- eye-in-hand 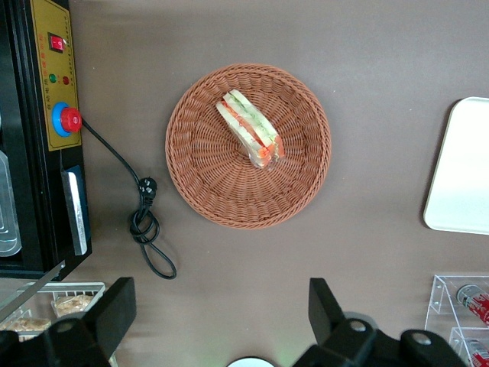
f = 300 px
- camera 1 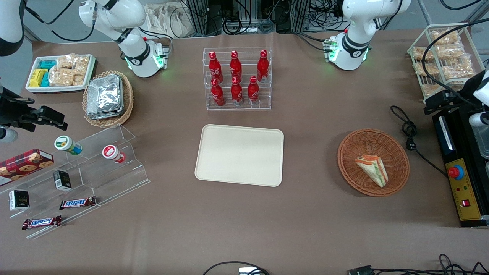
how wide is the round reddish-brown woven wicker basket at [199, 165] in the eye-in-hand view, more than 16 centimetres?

yep

